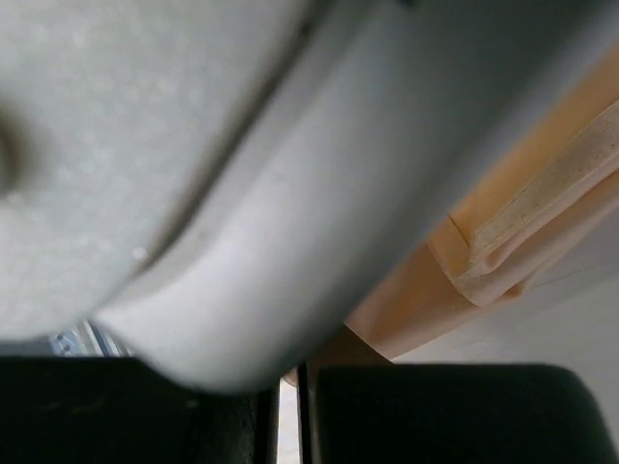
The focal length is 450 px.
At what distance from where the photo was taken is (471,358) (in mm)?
163

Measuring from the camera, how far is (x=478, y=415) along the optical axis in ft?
0.103

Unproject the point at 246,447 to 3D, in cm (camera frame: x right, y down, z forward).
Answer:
(-0.8, 2.6, 5.5)

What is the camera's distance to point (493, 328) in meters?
0.158

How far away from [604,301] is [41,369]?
0.502 feet

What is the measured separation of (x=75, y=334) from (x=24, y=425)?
0.332 m

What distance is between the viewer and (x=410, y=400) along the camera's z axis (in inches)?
1.26

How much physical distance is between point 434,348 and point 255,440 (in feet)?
0.429

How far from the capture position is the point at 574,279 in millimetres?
142

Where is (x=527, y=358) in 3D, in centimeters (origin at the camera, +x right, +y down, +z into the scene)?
(7.4, 4.3, 15.4)

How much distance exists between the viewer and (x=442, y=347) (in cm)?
17.1

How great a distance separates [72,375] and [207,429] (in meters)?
0.012

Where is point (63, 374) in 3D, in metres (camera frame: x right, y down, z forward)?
(-0.018, 0.011, 0.033)

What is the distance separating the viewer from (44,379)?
1.28 inches

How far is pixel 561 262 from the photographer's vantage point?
0.144 metres

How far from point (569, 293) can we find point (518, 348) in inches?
1.01

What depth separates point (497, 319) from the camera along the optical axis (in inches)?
6.17
